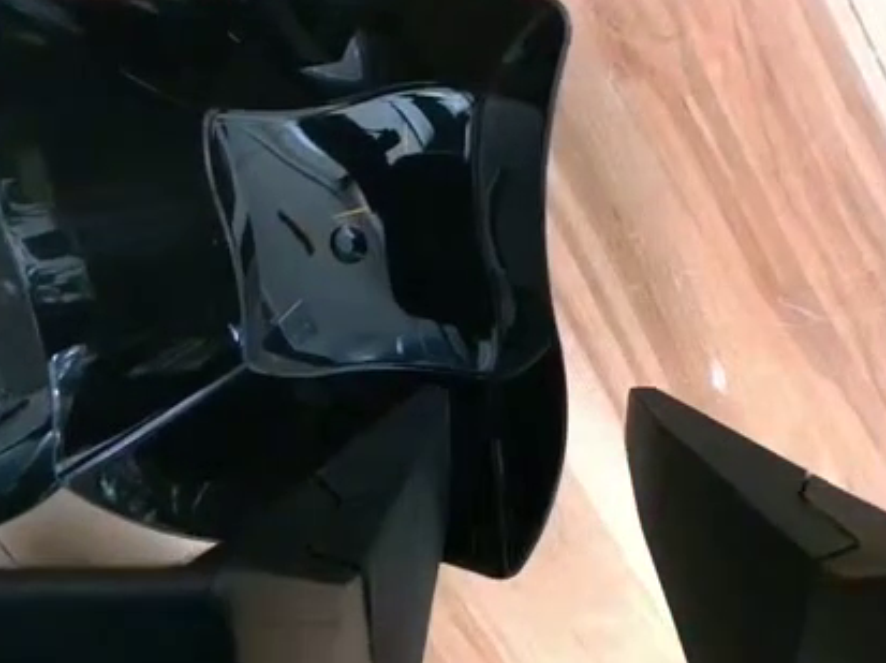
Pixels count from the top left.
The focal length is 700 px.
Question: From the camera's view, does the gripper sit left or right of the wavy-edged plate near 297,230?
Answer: right

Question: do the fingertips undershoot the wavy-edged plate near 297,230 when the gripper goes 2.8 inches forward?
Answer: nope

